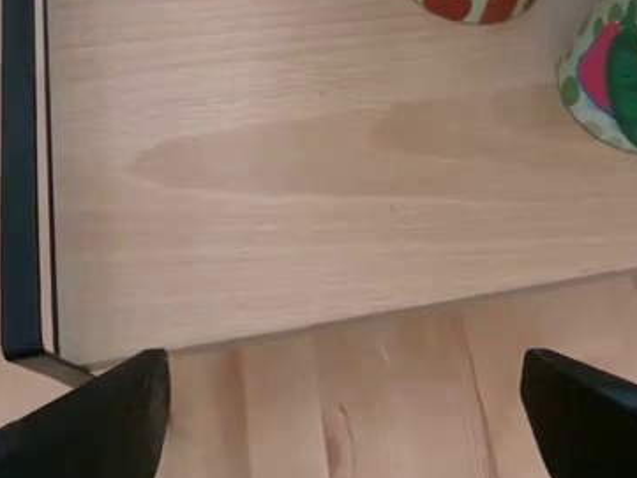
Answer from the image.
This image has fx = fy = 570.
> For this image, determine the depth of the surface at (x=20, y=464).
60 millimeters
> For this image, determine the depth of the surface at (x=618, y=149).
221 millimeters
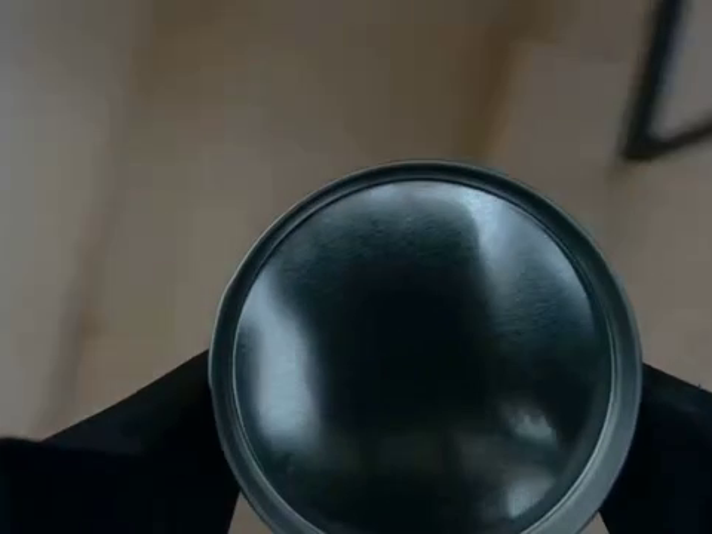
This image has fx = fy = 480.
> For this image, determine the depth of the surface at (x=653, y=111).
193 millimeters
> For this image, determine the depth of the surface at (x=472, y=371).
78 millimeters
